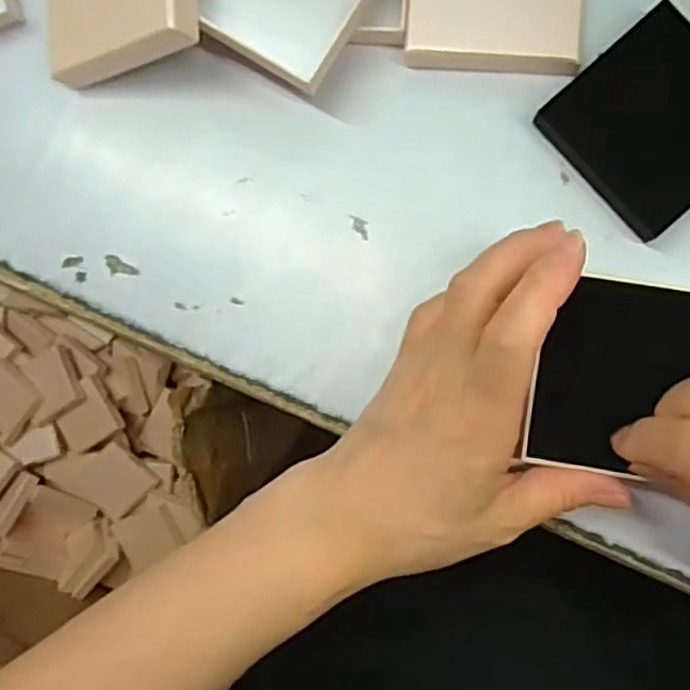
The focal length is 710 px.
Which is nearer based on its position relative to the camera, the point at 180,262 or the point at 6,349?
the point at 180,262

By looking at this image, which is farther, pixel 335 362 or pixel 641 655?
pixel 641 655

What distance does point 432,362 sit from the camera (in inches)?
9.93

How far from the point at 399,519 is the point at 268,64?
0.634ft

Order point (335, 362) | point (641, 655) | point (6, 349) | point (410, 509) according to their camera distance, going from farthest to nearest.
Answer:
point (6, 349) > point (641, 655) > point (335, 362) > point (410, 509)

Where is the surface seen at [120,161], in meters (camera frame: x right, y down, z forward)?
(-0.097, -0.084, 0.340)

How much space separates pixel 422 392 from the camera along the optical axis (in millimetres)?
249

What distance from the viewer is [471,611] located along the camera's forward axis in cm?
36.0

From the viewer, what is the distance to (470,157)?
0.30 m

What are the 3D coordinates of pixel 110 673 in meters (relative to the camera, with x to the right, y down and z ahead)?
(-0.076, 0.110, 0.256)

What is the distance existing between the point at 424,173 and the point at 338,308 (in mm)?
70

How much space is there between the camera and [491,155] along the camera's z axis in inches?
11.79

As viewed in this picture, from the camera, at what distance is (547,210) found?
0.967 feet

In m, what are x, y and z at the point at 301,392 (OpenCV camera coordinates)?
(-0.016, 0.020, 0.312)

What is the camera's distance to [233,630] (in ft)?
0.83

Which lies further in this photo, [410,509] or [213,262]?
[213,262]

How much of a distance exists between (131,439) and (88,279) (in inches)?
28.32

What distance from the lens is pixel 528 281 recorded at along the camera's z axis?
218 millimetres

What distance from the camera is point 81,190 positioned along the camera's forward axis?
1.131 ft

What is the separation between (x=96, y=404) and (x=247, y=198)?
0.74 metres

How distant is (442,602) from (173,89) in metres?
0.28

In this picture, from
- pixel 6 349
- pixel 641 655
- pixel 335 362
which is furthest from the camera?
pixel 6 349

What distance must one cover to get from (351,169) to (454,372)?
119 mm
